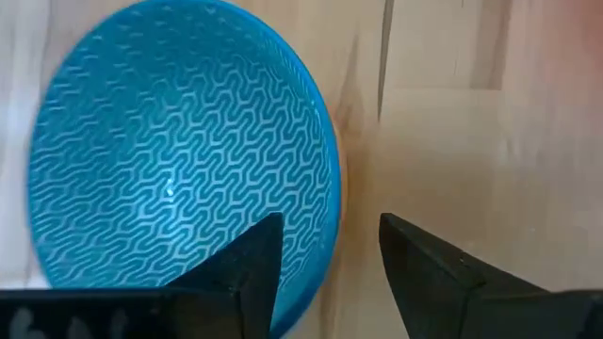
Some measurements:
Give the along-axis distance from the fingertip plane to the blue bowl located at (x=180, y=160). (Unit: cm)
~2.4 centimeters
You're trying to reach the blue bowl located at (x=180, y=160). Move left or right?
left
